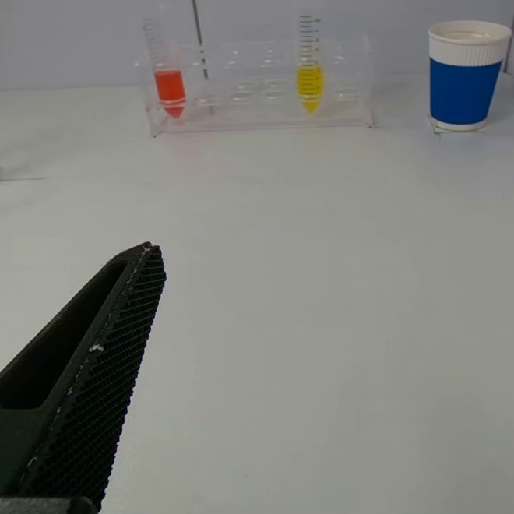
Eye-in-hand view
How wide does the blue cup at (469, 44) measure (metres)? approx. 0.063 m
how long is the thing, the blue cup at (469, 44)
Use metres. approx. 0.107 m
